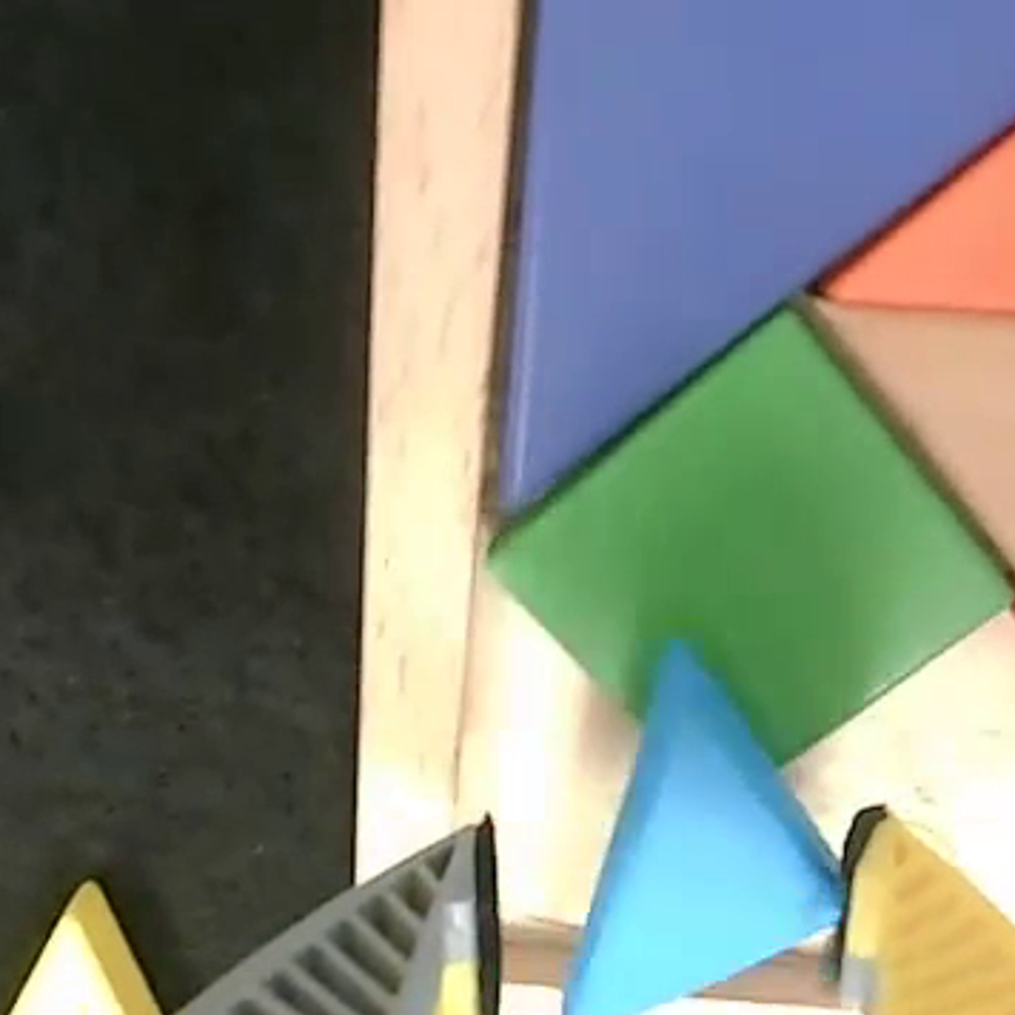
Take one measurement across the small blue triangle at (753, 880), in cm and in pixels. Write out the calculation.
Physical size ≈ 2.2 cm
Opposite edges: (610, 839), (840, 905)
Apparent size = √((840 − 610)² + (905 − 839)²) = 239 px
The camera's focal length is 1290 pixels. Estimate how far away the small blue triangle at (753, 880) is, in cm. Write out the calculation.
Depth = focal length × physical size ÷ apparent size = 1290 × 2.2 ÷ 239 = 11.9 cm
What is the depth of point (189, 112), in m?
0.11
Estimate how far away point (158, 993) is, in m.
0.15
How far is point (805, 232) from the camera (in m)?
0.11
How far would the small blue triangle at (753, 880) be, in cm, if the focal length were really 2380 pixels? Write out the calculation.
Depth = focal length × physical size ÷ apparent size = 2380 × 2.2 ÷ 239 = 21.9 cm
